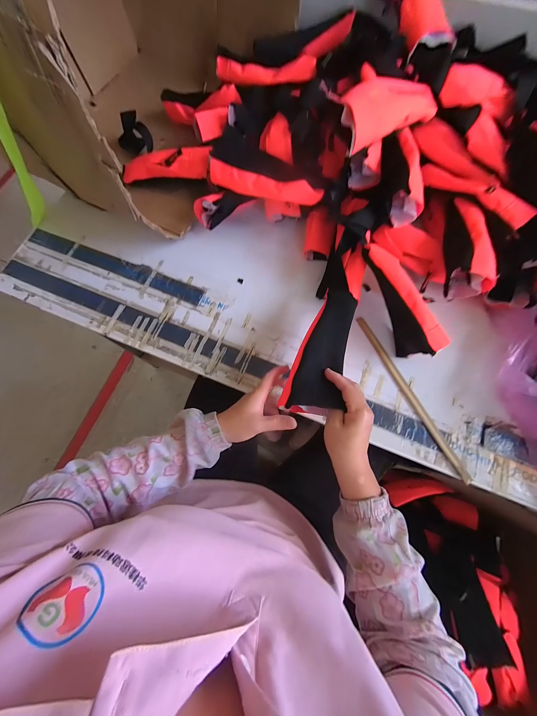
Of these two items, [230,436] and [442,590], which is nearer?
[230,436]

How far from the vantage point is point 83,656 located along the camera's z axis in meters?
0.158

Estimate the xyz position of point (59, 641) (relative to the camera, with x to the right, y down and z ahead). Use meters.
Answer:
(-0.127, 0.172, 0.154)

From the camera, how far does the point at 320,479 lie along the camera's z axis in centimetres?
45.9

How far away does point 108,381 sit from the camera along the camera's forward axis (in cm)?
123.0

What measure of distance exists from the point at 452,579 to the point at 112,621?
867 millimetres

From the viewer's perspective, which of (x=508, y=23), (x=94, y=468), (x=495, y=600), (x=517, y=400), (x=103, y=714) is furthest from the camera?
(x=495, y=600)

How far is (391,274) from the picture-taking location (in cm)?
44.0

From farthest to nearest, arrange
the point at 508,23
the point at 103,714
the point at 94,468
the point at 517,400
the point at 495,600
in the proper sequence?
1. the point at 495,600
2. the point at 508,23
3. the point at 517,400
4. the point at 94,468
5. the point at 103,714

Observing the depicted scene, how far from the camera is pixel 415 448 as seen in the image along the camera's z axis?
452 mm

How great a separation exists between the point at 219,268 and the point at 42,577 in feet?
1.719

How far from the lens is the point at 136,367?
4.096 ft

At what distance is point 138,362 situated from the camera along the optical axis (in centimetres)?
125.9

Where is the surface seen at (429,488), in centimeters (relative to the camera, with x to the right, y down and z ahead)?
(48.8, 39.6, 76.7)

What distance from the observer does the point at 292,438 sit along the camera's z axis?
0.947 m

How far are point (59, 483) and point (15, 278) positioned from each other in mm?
524

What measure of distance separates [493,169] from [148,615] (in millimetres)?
797

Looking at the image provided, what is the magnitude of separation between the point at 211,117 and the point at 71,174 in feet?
1.015

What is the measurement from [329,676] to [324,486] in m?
0.273

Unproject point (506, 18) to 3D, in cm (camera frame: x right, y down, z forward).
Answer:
(46.9, -67.1, 50.1)

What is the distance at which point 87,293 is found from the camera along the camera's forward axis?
548 mm

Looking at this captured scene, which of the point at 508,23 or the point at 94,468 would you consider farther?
the point at 508,23

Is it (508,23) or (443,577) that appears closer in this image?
(508,23)
